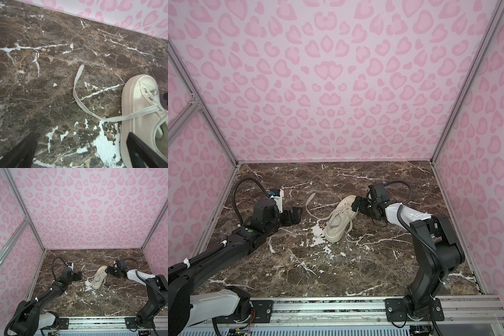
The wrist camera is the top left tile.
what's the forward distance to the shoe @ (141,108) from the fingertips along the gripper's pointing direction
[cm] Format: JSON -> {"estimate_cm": 10.3}
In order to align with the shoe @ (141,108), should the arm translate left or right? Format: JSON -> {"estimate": "right"}
